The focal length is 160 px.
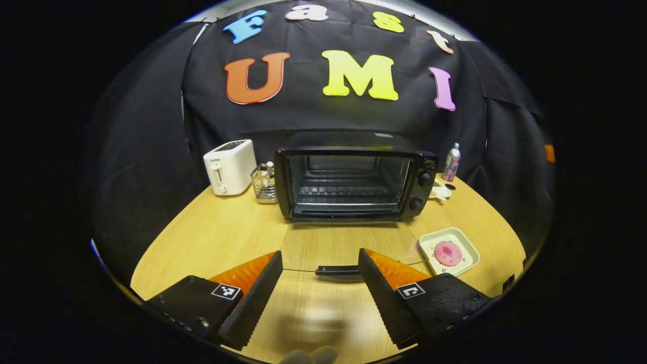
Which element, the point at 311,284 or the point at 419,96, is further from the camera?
the point at 419,96

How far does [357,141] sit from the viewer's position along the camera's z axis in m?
0.329

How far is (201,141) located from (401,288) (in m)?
0.868

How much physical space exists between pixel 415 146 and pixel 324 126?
0.392 m

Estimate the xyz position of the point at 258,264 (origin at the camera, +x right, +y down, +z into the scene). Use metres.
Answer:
(-0.053, 0.075, 0.111)

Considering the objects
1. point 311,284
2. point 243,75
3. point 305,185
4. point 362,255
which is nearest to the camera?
point 362,255

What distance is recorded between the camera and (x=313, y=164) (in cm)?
50.1

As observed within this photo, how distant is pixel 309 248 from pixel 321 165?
29.2cm

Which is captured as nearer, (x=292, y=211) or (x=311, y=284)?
(x=311, y=284)

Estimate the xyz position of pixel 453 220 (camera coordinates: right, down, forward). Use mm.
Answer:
(366, 114, 331)

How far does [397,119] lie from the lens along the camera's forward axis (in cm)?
59.6

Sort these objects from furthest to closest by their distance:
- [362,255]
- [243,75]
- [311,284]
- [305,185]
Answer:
[243,75] > [305,185] > [311,284] > [362,255]

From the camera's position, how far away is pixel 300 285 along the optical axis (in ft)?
0.716

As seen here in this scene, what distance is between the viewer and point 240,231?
1.072ft

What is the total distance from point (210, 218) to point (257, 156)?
1.214ft

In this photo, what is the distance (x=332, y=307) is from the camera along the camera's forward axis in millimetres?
179

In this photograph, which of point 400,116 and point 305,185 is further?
point 400,116

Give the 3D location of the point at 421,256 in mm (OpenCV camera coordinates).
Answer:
(201, 165, 252)

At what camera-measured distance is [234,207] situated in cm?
40.7

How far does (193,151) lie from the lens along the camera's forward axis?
1.933 feet

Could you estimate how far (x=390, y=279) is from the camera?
8.6 centimetres

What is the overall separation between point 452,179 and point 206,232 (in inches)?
34.53

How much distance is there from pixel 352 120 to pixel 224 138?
556mm
